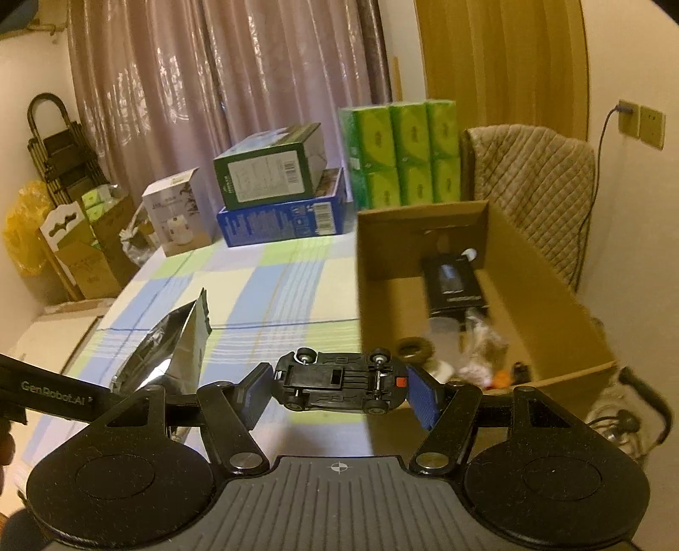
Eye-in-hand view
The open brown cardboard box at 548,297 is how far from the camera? Approximately 29.9 cm
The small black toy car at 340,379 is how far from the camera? Approximately 13.5 cm
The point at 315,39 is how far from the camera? Approximately 116.5 cm
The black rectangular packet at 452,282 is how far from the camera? Approximately 43.2 cm
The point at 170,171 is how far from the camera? Approximately 159.2 cm
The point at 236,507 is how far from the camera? Approximately 4.3 cm
